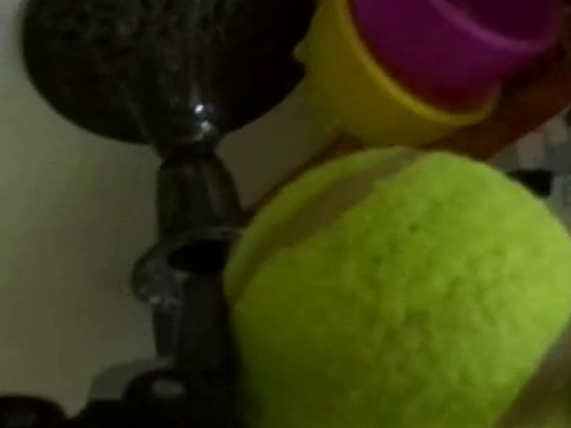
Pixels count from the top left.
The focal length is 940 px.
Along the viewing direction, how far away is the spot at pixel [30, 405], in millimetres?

Looks like 113 mm.

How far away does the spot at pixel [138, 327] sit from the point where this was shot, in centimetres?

44.5 cm from the camera.

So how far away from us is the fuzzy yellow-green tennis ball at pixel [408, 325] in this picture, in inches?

The depth is 5.3 in.

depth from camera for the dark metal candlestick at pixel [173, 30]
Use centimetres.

27.3 cm.

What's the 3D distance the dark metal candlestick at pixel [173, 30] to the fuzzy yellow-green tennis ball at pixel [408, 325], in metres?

roughly 0.163 m

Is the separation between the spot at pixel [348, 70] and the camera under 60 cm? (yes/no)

Yes.

